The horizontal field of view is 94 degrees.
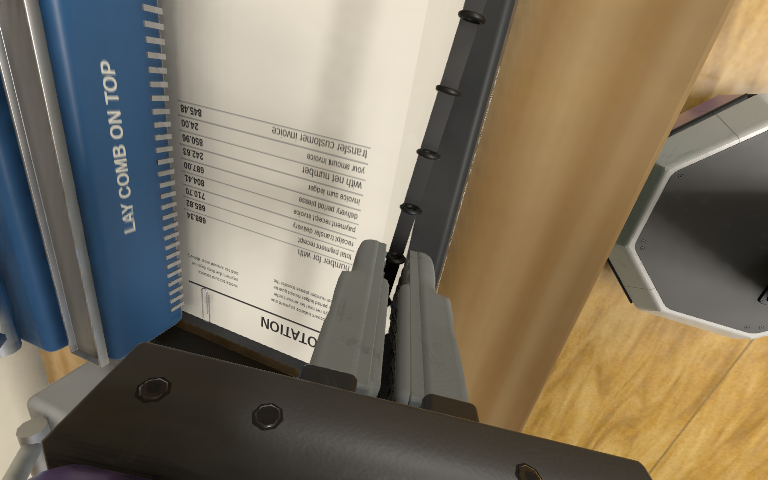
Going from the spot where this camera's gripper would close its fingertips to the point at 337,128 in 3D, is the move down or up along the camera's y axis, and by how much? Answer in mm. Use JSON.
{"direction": "up", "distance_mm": 80}

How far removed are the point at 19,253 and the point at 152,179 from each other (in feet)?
0.283

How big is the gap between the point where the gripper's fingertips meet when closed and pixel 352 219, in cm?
8.4

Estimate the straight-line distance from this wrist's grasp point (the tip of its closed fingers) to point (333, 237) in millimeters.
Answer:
94

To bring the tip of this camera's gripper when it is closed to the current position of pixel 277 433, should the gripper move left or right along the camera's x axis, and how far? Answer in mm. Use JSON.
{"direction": "left", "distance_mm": 18}

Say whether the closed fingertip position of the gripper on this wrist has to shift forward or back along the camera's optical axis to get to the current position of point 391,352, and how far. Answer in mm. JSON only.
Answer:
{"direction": "back", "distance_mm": 33}

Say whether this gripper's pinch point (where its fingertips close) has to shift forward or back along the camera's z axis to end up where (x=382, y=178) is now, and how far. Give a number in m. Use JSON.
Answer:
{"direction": "forward", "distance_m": 0.059}

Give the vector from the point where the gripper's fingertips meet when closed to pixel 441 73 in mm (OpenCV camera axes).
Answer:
(27, -99, 29)

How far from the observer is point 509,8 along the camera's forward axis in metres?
0.166

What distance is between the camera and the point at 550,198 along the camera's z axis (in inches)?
8.64

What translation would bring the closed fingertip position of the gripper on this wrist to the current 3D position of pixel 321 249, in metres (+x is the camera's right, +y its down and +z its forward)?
(-0.045, -0.008, 0.092)

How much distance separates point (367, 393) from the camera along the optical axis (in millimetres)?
80

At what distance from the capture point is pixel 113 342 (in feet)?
0.816

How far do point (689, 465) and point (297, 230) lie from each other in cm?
158.1

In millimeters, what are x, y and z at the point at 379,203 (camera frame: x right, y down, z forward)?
(-3, -22, 218)

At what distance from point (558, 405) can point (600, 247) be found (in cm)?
126.8

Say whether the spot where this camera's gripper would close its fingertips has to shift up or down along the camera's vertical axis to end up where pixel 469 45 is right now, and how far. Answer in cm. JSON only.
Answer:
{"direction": "up", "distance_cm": 7.7}

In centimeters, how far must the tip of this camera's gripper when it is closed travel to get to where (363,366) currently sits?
7.1

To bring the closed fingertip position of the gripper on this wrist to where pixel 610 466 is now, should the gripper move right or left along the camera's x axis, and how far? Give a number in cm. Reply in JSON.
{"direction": "right", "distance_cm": 3.8}

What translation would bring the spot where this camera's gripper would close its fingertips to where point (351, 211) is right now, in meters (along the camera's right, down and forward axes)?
(-0.023, -0.033, 0.074)
